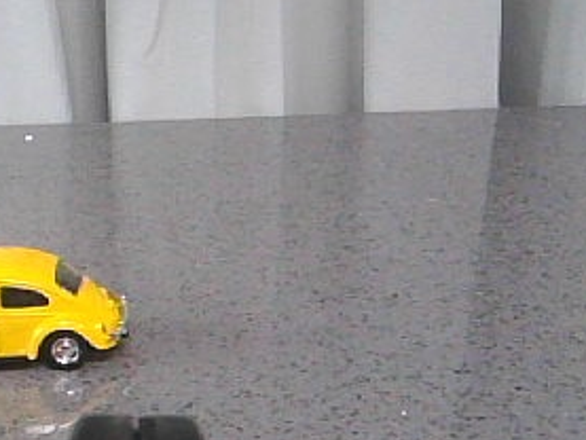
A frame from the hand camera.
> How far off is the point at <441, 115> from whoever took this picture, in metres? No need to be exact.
0.74 m
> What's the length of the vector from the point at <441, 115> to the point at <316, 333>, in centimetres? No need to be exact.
34 cm
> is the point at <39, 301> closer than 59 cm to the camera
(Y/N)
Y
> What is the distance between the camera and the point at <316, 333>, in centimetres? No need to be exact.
43 cm
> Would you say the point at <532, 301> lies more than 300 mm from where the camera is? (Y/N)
Y
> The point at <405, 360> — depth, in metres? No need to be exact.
0.41 m
